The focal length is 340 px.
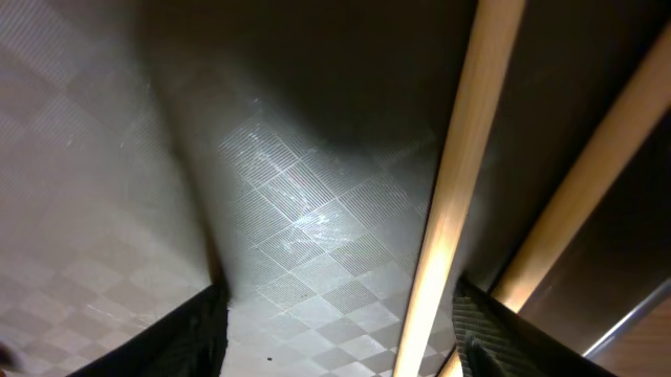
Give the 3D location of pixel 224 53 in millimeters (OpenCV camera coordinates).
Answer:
(-19, -23, 58)

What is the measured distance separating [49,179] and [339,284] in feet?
0.238

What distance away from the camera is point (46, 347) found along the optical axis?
11.2cm

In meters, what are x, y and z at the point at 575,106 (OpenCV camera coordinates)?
(0.046, -0.015, 0.064)

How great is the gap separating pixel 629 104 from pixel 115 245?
0.379 feet

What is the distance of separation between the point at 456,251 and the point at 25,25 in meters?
0.096

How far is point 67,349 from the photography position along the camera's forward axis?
11.3 centimetres

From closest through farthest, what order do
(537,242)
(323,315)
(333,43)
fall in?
(333,43)
(537,242)
(323,315)

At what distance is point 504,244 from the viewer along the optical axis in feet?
0.276

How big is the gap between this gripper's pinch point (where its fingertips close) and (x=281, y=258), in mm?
22

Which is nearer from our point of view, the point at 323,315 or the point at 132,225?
the point at 132,225

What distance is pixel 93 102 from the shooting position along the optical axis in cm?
6.3

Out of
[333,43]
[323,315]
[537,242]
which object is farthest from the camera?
[323,315]

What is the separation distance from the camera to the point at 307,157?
0.070m

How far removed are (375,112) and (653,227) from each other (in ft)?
0.224

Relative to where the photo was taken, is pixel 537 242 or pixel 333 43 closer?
pixel 333 43

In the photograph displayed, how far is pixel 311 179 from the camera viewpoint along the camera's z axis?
0.074 m

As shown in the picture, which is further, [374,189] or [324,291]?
[324,291]

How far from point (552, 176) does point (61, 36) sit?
0.317 feet

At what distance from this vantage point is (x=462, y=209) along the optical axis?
0.076 metres

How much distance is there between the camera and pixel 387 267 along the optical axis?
9.0 cm

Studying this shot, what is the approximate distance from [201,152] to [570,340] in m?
0.105

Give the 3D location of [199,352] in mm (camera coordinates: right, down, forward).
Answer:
(-31, 38, 78)

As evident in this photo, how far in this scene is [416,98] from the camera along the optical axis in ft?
0.207

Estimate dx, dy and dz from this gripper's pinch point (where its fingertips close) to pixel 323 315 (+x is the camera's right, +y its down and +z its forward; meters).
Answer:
(-0.003, 0.004, 0.008)

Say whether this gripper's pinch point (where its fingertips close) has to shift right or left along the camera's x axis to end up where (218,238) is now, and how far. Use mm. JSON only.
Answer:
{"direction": "left", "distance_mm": 28}
